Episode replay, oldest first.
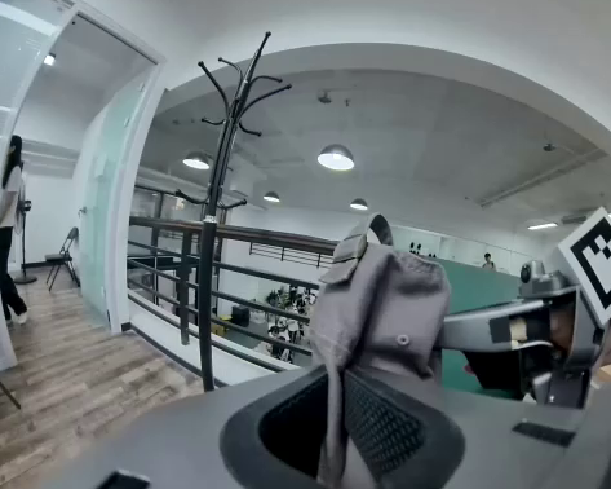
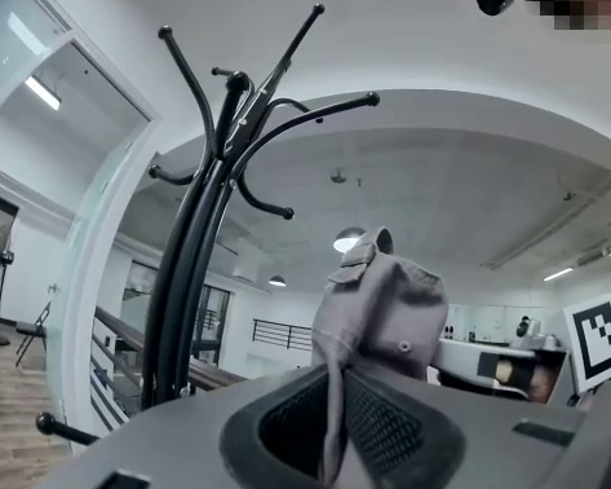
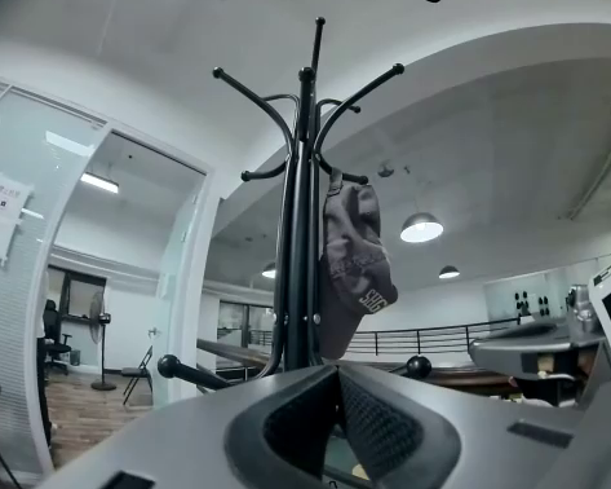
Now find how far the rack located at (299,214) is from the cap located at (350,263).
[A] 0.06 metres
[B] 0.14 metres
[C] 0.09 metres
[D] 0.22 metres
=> C
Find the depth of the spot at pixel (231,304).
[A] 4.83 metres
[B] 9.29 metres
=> A
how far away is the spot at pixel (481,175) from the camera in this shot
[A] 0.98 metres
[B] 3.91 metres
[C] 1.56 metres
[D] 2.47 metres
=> D
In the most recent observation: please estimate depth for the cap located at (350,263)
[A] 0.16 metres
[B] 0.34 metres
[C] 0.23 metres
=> C
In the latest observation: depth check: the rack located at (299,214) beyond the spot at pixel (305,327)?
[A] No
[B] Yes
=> B
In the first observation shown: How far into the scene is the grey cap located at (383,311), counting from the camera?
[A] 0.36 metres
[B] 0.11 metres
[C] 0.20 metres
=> B
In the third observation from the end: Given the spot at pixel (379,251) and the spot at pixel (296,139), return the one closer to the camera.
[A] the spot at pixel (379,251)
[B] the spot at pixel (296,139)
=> A
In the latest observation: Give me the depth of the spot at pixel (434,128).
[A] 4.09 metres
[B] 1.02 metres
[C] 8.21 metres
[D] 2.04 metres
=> D
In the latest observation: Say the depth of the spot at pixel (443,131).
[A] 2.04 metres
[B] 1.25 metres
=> A
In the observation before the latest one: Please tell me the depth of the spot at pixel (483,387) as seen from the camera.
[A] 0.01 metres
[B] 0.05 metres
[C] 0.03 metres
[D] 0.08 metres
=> D
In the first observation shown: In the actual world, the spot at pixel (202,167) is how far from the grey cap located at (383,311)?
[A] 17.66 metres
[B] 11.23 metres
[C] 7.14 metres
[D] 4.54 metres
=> D
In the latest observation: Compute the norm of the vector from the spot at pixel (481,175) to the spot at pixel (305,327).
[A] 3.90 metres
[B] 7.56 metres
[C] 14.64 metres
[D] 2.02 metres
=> A
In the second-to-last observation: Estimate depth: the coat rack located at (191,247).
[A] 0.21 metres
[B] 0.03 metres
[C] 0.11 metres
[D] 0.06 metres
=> A
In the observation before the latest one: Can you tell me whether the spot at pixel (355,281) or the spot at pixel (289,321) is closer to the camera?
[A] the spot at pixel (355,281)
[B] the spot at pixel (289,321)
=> A
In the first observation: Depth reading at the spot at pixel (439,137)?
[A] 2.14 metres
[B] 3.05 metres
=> B
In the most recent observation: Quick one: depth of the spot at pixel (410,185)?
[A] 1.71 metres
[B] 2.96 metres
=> B
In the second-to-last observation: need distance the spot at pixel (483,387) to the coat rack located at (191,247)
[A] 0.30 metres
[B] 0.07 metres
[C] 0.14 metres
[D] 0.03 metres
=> A
